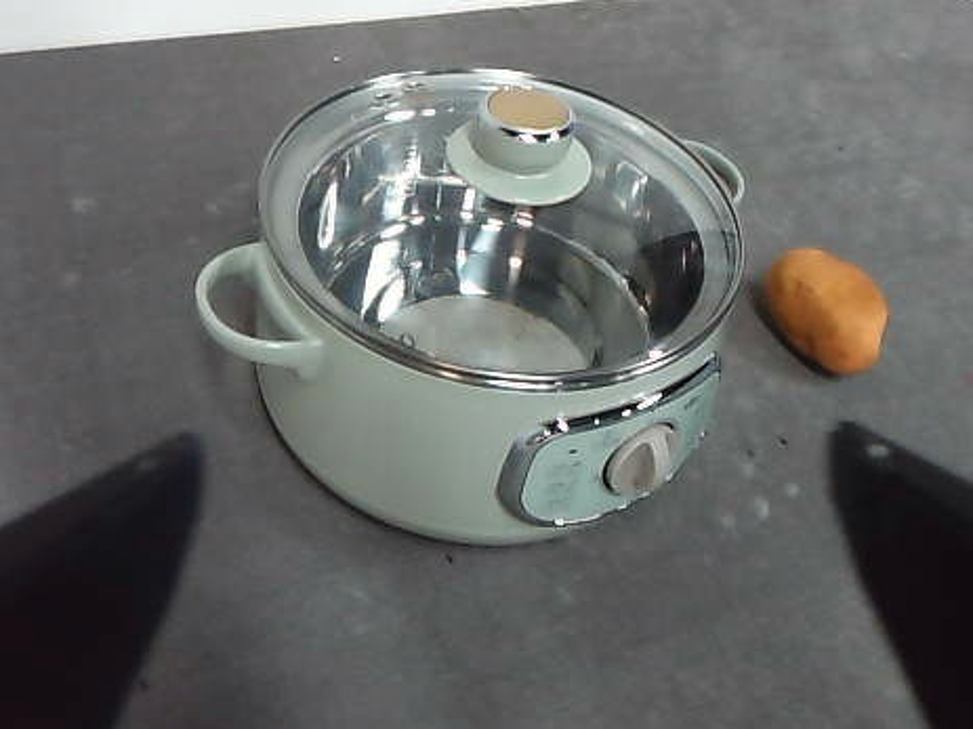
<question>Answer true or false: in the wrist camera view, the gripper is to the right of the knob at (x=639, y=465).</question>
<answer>false</answer>
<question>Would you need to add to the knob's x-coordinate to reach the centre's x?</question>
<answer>no</answer>
